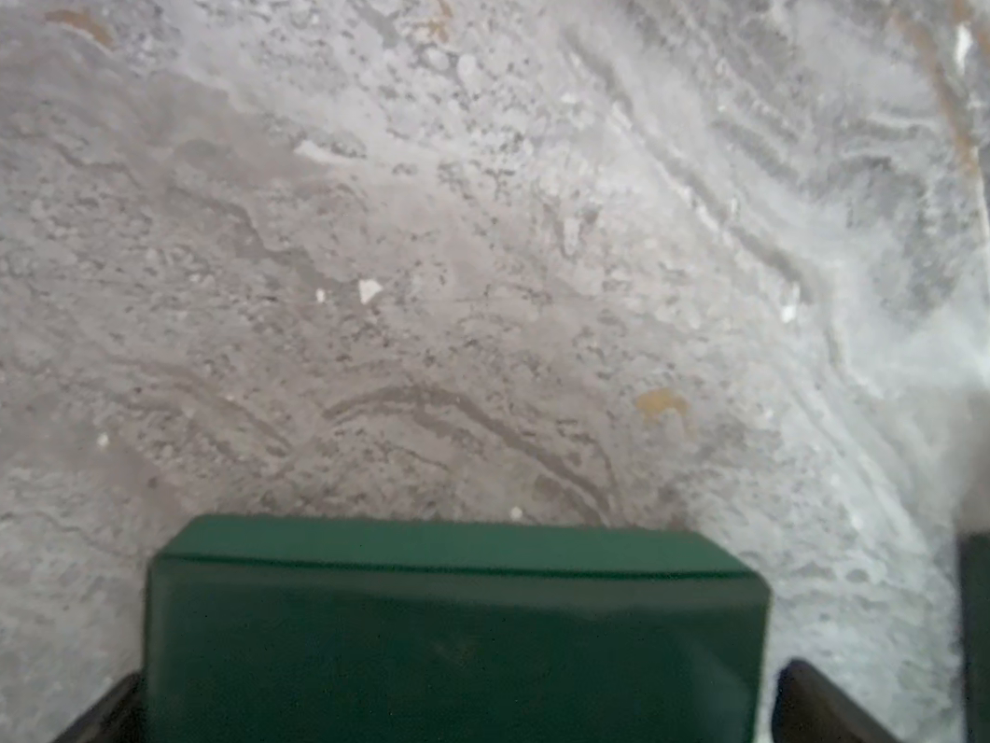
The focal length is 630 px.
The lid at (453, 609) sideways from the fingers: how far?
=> 0.2 centimeters left
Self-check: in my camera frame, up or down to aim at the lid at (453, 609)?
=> up
